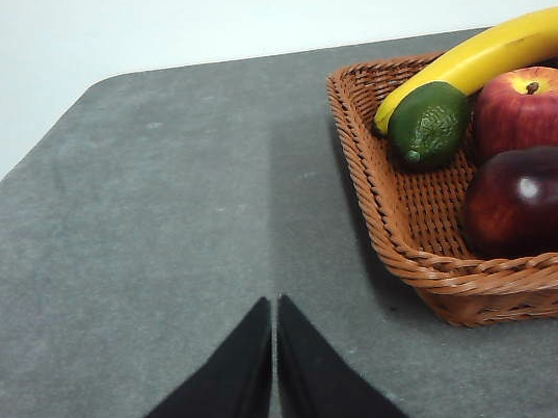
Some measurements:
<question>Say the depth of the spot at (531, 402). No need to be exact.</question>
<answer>The depth is 217 millimetres.</answer>
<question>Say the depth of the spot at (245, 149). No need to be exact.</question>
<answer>The depth is 459 millimetres.</answer>
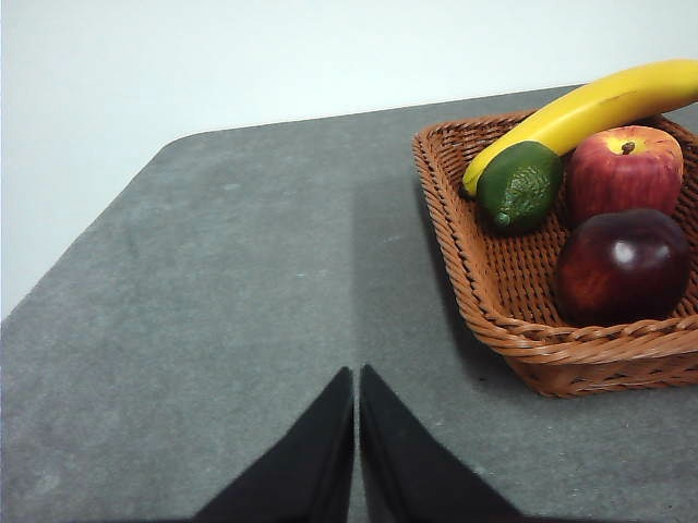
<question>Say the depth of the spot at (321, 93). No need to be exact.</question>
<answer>The depth is 693 millimetres.</answer>
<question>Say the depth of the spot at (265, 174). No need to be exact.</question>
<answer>The depth is 558 millimetres.</answer>
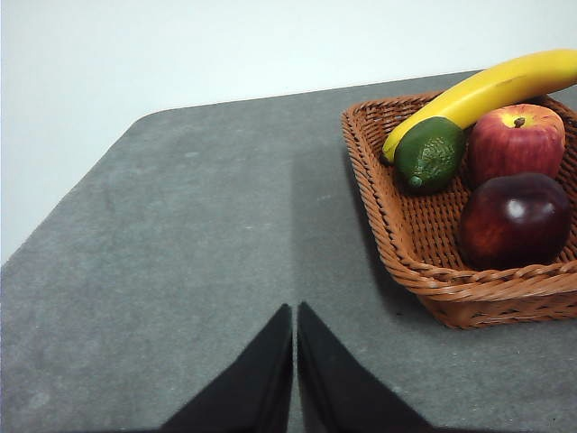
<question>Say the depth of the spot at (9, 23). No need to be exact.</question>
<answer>The depth is 635 millimetres.</answer>
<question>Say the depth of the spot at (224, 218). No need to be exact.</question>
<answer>The depth is 396 millimetres.</answer>
